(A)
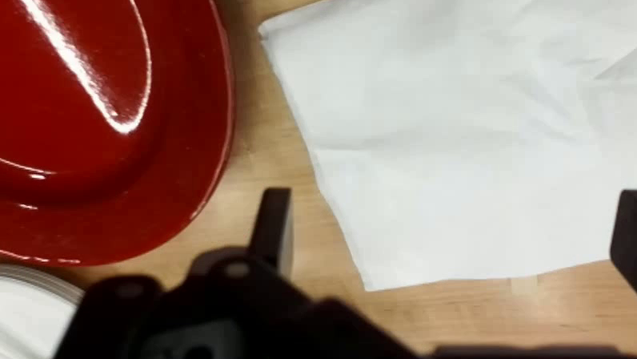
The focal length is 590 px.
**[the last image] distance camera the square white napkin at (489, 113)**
about 26.3 cm

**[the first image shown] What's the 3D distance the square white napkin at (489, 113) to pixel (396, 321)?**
about 15.0 cm

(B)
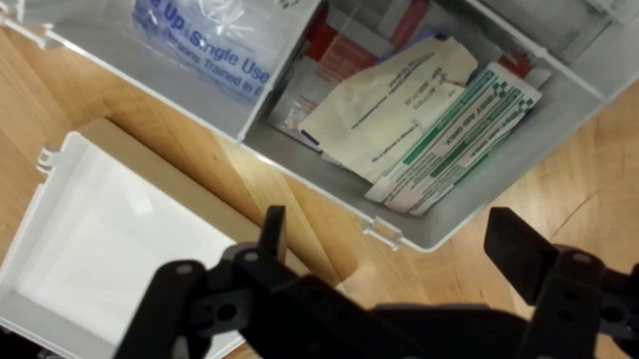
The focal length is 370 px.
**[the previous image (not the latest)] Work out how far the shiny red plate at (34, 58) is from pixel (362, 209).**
about 19.4 cm

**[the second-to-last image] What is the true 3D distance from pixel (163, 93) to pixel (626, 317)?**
about 27.3 cm

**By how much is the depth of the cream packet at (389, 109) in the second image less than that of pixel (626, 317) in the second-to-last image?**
16.2 cm

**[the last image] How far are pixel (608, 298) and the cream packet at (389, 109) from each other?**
about 9.6 cm

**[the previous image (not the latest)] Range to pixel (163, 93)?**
about 30.7 cm

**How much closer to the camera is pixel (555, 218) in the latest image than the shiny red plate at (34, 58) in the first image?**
11.0 cm

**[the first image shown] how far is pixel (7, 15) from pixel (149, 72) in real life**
about 8.0 cm

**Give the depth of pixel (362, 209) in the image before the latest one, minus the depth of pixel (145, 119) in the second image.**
9.8 cm

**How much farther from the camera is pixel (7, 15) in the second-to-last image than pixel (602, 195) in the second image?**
11.1 cm

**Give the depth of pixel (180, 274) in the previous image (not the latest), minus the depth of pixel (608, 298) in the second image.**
26.6 cm

